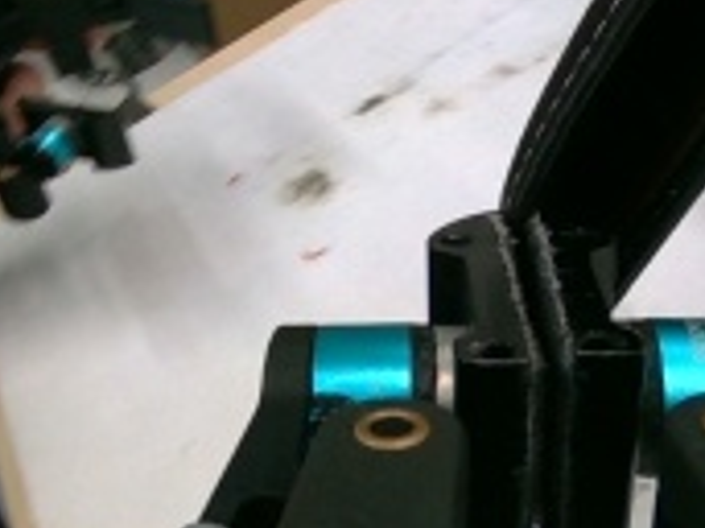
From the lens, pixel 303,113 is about 0.495 m away.
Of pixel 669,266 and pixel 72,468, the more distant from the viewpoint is pixel 72,468.
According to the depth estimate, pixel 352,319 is 0.348 m from the camera.
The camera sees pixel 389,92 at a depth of 0.473 m.
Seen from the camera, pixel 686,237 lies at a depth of 0.306 m.
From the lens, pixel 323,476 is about 0.070 m away.
